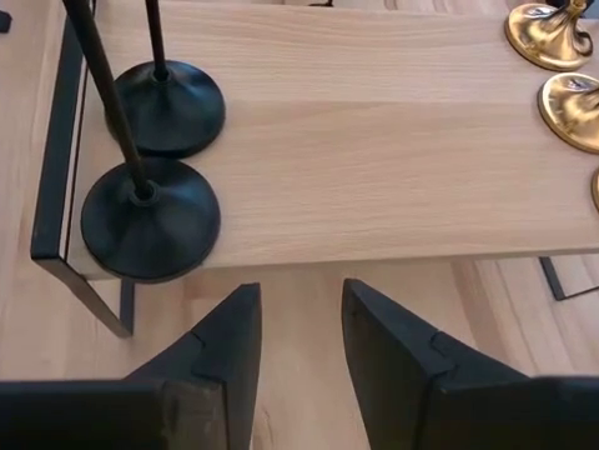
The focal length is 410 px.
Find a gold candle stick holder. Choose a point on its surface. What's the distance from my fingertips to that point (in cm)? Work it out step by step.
Where the fingertips would meet: pixel (308, 295), depth ≈ 10.9 cm
Gold candle stick holder: pixel (547, 36), depth ≈ 29.6 cm
Ahead = object depth − fingertip depth = 29.6 − 10.9 = 18.7 cm
Right of the fingertips ≈ 19.5 cm
Down from the fingertips ≈ -15.9 cm
Straight-line distance = √(ahead² + right² + down²) = √(18.7² + 19.5² + (-15.9)²) = 31.3 cm
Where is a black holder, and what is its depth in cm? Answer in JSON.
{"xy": [150, 208], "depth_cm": 18.6}
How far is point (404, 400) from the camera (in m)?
0.069
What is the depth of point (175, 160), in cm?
21.7
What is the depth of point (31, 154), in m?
0.373
